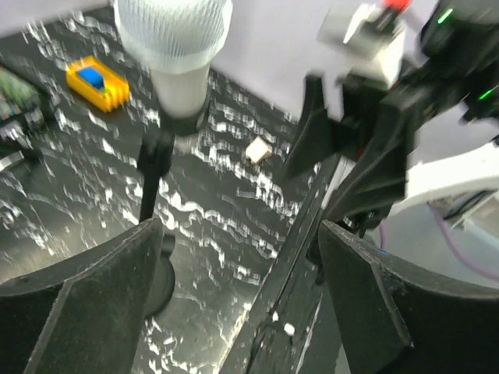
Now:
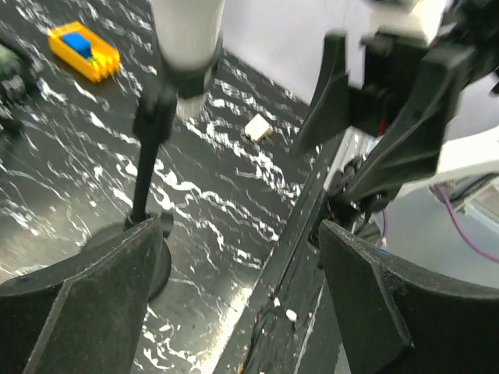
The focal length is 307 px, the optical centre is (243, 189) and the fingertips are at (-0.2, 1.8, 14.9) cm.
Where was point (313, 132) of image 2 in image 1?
[298, 159]
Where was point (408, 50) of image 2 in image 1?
[372, 91]
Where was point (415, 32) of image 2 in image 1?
[378, 76]
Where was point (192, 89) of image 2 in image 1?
[187, 131]
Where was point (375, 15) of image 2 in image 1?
[346, 59]
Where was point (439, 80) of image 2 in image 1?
[395, 120]
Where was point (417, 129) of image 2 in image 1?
[382, 160]
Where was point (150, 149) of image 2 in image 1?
[152, 181]
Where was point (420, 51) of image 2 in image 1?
[381, 93]
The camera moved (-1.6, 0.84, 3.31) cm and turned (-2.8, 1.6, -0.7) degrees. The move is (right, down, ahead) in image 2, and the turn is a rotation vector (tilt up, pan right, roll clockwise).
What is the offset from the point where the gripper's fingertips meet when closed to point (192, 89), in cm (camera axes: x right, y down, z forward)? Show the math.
In image 1: (187, 131)
Lens distortion: small
Corrected for the turn = (187, 131) rotated by (2.8, -1.6, 0.7) degrees = (178, 114)
Parallax in y = 114 - 89 = 25 px
Pixels from centre = 114 - 189 = -75 px
Depth = (focal length · move down - pixels from centre · move ahead) / parallax = (307 · 0.84 - (-75) · 3.31) / 25 = (257.88 - (-248.25)) / 25 = 506.13 / 25 = 20.2 cm
Right of the camera = (x - centre x) · depth / focal length = (192 - 243) · 20.2 / 307 = -3.4 cm
Down from the camera = (y - centre y) · depth / focal length = (89 - 189) · 20.2 / 307 = -6.6 cm
From the fingertips = (right, down, depth) - fingertips = (-3.4, -6.6, 20.2) - (-0.2, 1.8, 14.9) = (-3.2, -8.4, 5.3) cm
Between the fingers? no
